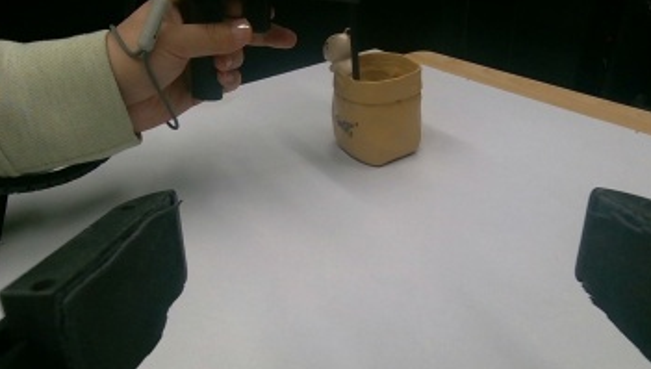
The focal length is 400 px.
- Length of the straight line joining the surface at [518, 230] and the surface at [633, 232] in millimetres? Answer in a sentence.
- The real-world distance between the surface at [518, 230] and the surface at [633, 232] is approximately 210 millimeters.
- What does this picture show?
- A yellowish pot-like container stands on a white tabletop between two dark gripper fingers, while a person's hand holds a dark object at the upper left.
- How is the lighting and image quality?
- Dim and slightly grainy, with soft detail.
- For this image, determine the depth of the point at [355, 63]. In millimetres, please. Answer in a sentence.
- The point at [355, 63] is at a depth of 329 millimeters.
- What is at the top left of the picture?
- It is a person's hand and pale sleeve, with a grey strap looped around the wrist.
